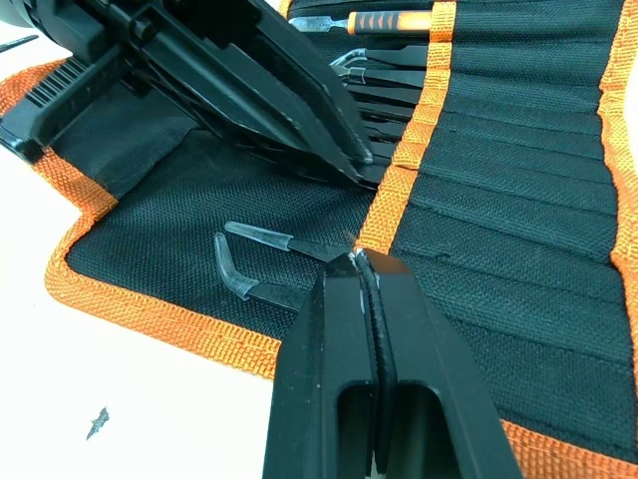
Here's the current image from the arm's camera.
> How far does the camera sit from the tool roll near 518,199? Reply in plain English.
The camera sees the tool roll near 518,199 at a depth of 11.6 cm.
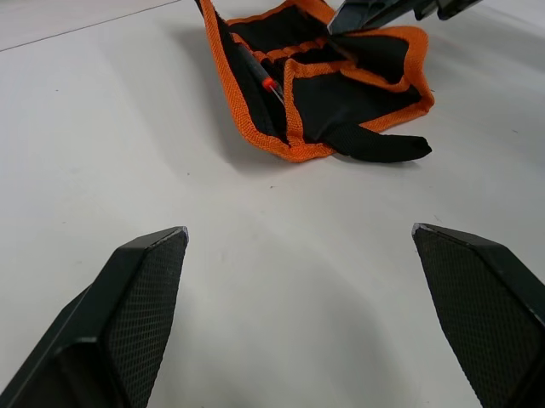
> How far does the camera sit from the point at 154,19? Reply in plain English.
The camera sees the point at 154,19 at a depth of 28.0 cm.
